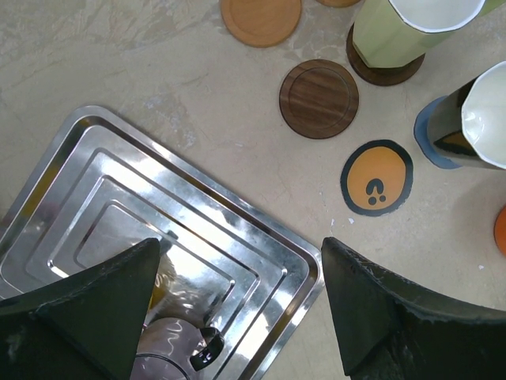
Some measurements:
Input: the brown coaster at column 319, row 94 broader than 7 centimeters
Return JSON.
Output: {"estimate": true}
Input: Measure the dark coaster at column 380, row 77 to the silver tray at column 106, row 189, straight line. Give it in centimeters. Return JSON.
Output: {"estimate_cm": 34.1}
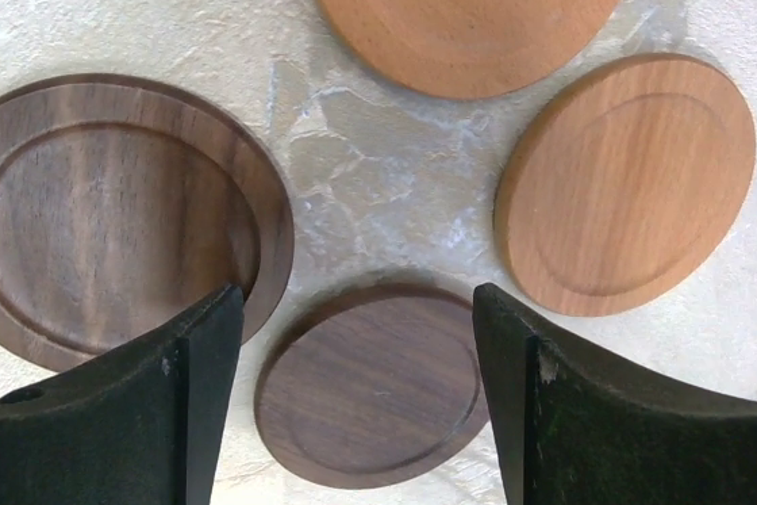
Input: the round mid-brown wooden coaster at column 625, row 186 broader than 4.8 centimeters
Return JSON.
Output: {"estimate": true}
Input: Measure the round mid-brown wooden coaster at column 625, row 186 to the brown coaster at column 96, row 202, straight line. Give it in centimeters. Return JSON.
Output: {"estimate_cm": 15.4}
